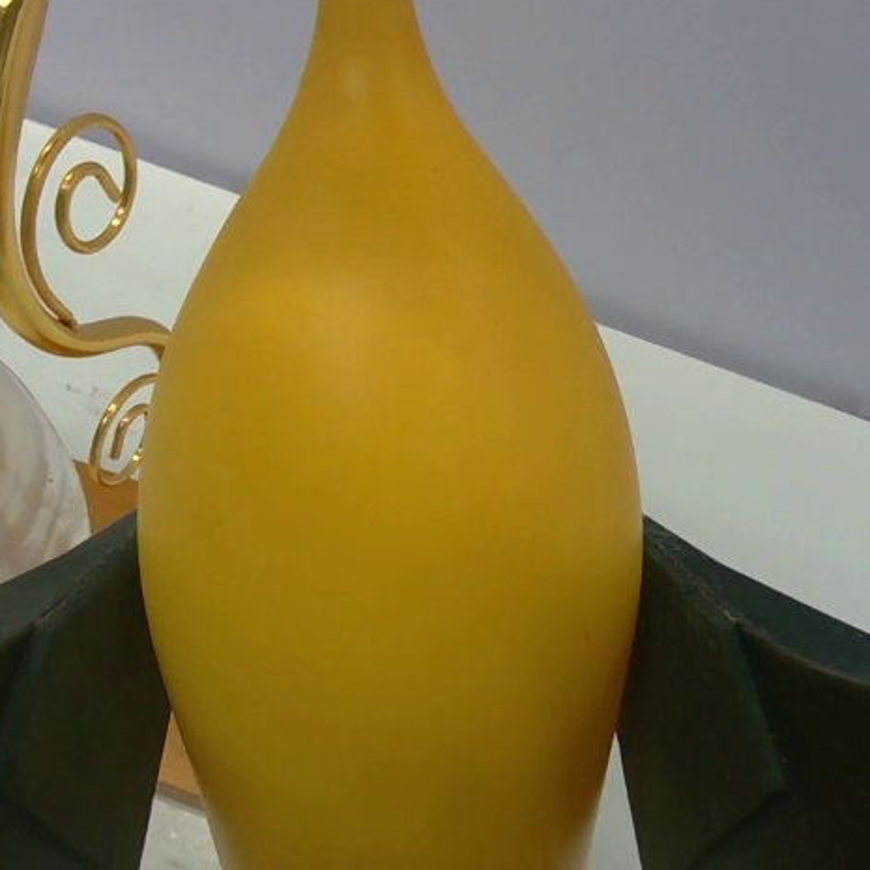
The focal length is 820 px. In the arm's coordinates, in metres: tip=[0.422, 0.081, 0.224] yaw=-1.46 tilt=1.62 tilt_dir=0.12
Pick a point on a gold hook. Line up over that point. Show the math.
Gold hook: at (21, 294)
Going straight down, the gripper lands at: (393, 519)
Gap right in the image ≈ -0.083 m
Gap up in the image ≈ 0.056 m
Image right, in the arm's axes = (cos(yaw), sin(yaw)) = (cos(-1.46), sin(-1.46)) = (0.111, -0.994)
Image up, in the arm's axes = (-sin(yaw), cos(yaw)) = (0.994, 0.111)
Move = gap right · image right + gap up · image up = -0.083 · (0.111, -0.994) + 0.056 · (0.994, 0.111) = (0.046, 0.089) m
New position = tip + move = (0.422, 0.081) + (0.046, 0.089) = (0.468, 0.170) m
Length of the move = √(0.046² + 0.089²) = 0.100 m
Lined up to begin with (within 0.02 m)? 0.100 ≥ 0.02, so no
